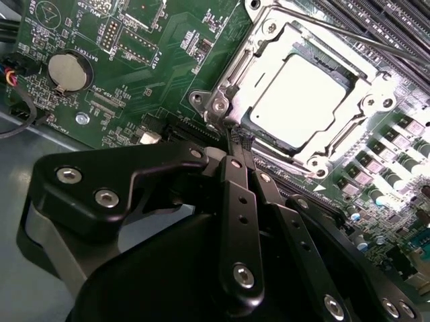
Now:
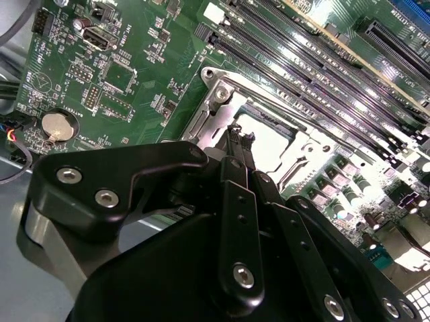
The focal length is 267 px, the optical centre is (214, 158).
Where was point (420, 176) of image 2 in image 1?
out of view
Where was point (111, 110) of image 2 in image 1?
[132, 52]
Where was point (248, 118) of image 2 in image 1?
[301, 60]
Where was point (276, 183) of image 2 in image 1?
[325, 146]
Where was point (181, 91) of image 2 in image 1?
[218, 27]
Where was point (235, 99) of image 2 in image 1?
[286, 35]
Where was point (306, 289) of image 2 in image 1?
on the gripper
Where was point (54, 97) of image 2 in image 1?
[63, 35]
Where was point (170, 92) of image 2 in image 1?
[205, 28]
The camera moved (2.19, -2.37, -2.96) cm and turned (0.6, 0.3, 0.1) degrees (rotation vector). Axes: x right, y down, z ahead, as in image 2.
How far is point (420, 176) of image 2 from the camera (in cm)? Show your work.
Same point in image 1: out of view, so can't triangulate
Estimated depth ≈ 19.3 cm
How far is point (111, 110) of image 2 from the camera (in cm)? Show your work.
Same point in image 1: (132, 52)
Lens distortion: small
Without the rotation = (132, 52) rotated by (-0.6, -0.3, -0.1) degrees = (131, 55)
Parallax in y = 55 − 110 = -55 px
Pixels from centre = 55 − 158 = -103 px
Depth = (focal length × move down − pixels from centre × move ahead) / parallax = (267 × (-2.37) − (-103) × (-2.96)) / (-55) = (-632.79 − 304.88) / (-55) = -937.67 / (-55) = 17.0 cm
